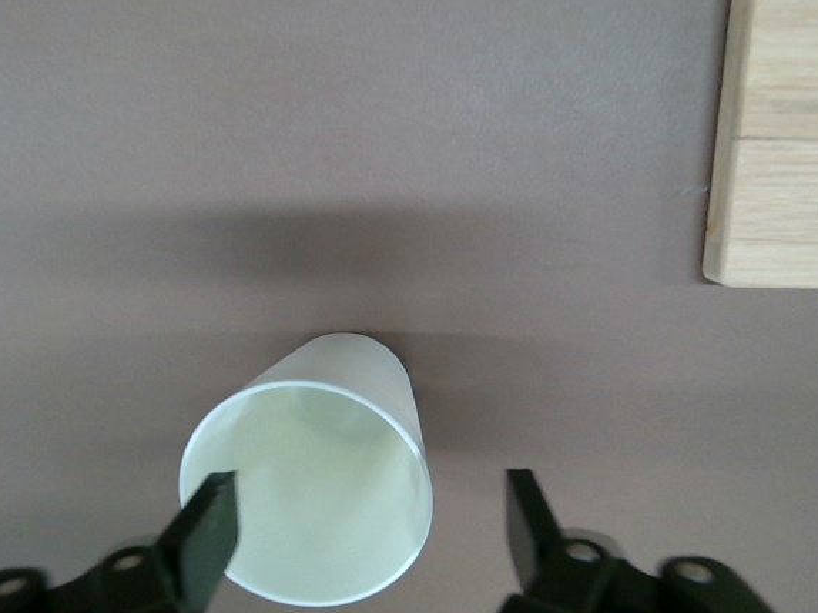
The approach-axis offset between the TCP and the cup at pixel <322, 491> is 4.2 centimetres.
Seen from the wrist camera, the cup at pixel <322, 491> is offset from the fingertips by 2.1 centimetres to the left.
